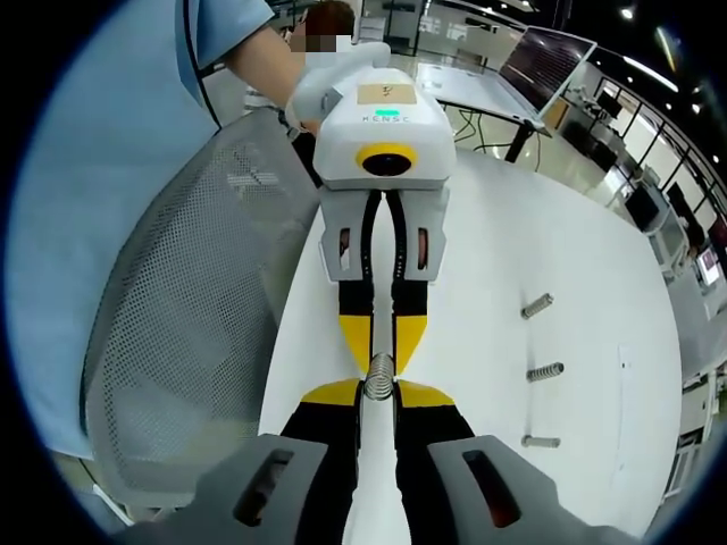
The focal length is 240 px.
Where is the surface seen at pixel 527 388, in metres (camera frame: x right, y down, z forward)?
(0.191, 0.137, 0.230)

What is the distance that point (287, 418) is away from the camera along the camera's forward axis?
205mm

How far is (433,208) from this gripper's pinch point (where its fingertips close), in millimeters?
110

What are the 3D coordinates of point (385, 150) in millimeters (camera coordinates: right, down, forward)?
(5, -51, 86)

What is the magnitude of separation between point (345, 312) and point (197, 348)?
0.561 feet

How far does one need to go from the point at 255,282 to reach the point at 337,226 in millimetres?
170

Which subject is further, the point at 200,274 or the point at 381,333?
the point at 381,333

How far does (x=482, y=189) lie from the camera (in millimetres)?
399

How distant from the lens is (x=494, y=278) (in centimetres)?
30.3

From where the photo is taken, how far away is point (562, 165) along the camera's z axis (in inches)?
84.43

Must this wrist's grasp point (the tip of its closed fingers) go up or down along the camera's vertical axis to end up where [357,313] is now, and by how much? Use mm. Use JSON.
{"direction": "up", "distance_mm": 39}

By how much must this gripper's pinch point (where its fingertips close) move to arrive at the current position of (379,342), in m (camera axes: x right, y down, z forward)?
(0.003, 0.008, 0.127)

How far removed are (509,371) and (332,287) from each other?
0.782 feet

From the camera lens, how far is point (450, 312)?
0.275 meters

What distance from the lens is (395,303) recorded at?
0.151 m

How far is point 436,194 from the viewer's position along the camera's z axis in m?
0.137

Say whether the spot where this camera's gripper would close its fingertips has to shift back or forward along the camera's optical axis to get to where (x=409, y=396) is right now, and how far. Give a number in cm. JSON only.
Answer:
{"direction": "back", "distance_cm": 3.4}

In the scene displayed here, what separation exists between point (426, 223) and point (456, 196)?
0.280 metres

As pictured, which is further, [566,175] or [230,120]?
[566,175]

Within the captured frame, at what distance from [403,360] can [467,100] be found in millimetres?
448

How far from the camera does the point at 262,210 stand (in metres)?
0.264

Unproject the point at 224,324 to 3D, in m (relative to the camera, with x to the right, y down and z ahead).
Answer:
(-0.160, 0.050, 0.221)

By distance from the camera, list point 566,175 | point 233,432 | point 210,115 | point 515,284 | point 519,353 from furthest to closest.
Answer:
point 566,175
point 515,284
point 519,353
point 233,432
point 210,115

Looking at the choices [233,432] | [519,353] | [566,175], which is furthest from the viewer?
[566,175]

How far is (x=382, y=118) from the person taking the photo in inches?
3.16

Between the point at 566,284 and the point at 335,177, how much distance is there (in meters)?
0.404

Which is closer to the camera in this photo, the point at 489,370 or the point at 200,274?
the point at 200,274
